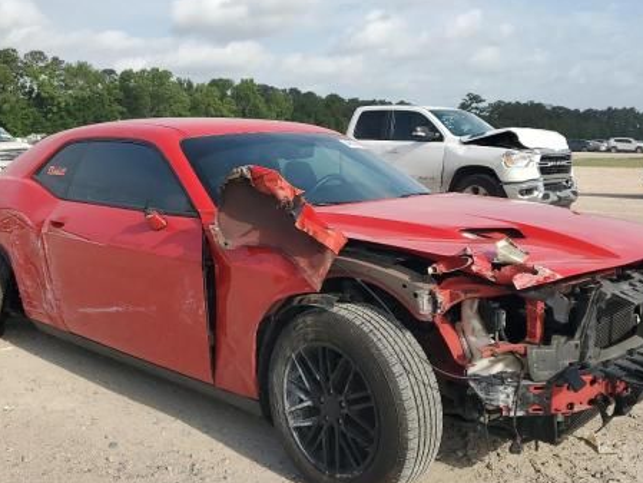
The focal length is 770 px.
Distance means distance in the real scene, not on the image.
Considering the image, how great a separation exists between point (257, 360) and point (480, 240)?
1.09m

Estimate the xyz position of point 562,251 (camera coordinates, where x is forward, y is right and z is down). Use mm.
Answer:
(3077, 965, 41)

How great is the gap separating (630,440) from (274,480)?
1716 millimetres

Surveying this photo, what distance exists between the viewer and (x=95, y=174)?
4.37 meters

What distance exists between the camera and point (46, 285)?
454 cm

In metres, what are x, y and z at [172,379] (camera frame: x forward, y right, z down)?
(3.78, -0.74, 0.68)

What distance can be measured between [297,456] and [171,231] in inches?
48.1

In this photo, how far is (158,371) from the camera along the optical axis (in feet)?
12.6

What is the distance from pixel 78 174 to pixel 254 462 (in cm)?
209

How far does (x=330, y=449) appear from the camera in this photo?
10.1ft

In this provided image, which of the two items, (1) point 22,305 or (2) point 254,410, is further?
(1) point 22,305

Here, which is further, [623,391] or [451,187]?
[451,187]

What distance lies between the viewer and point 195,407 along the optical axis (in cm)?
408

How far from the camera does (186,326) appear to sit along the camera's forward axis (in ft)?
11.7

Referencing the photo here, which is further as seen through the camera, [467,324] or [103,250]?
[103,250]

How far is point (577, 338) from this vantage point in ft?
9.54

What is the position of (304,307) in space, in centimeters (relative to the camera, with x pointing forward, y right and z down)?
(314, -7, 27)

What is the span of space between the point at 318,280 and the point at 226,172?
3.38 ft

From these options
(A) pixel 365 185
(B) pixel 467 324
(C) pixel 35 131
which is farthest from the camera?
(C) pixel 35 131

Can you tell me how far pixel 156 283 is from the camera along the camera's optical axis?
3682mm

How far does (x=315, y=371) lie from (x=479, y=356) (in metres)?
0.66

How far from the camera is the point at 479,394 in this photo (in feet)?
8.99

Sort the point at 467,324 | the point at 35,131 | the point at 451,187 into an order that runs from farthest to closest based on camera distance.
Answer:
the point at 35,131 → the point at 451,187 → the point at 467,324
